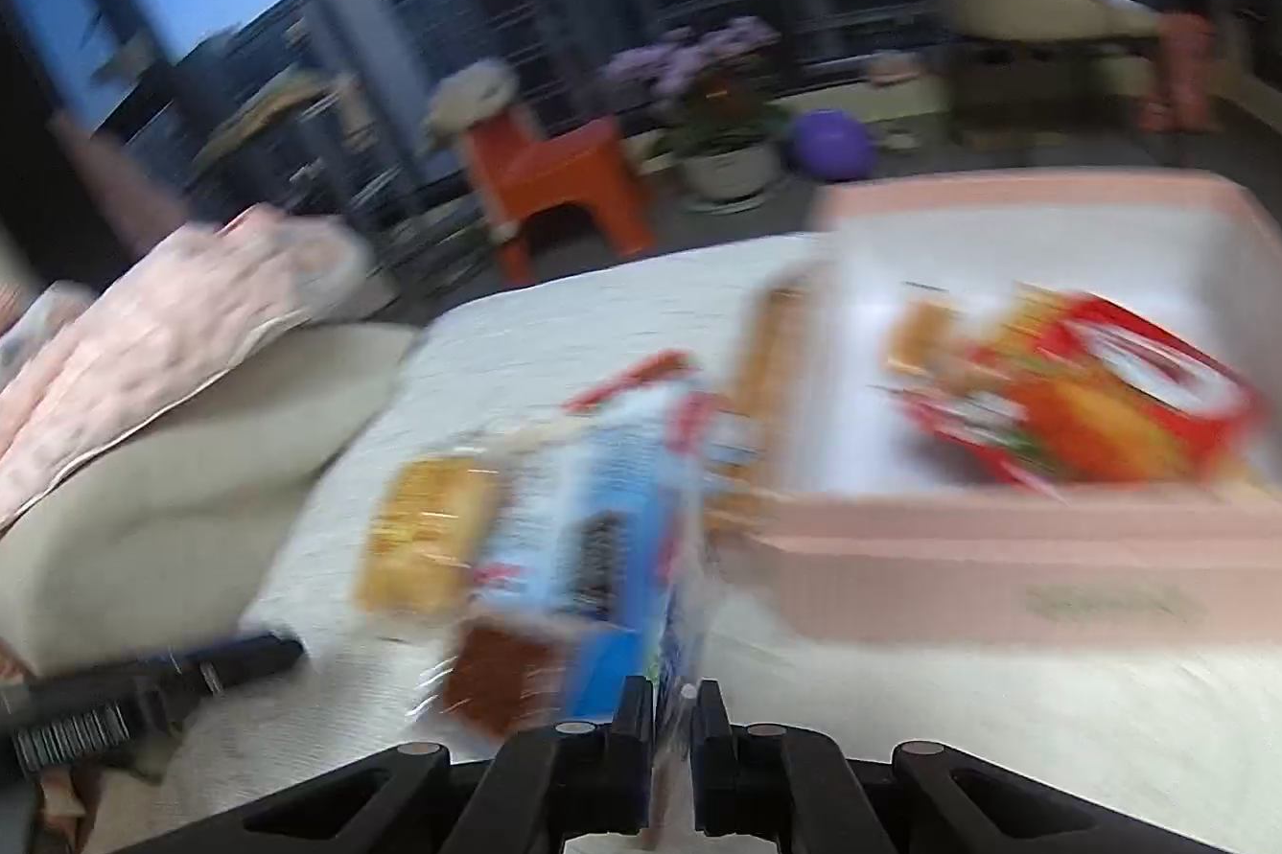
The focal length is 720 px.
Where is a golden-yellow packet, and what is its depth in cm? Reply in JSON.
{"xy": [429, 540], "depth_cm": 27.6}
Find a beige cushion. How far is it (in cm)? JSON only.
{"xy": [179, 492], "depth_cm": 33.0}
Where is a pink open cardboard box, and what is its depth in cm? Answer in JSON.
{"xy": [1041, 588], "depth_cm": 17.2}
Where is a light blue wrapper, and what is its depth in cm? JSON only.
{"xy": [594, 519], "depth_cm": 27.6}
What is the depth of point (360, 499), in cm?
39.3
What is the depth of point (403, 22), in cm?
197.6
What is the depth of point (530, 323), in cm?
46.3
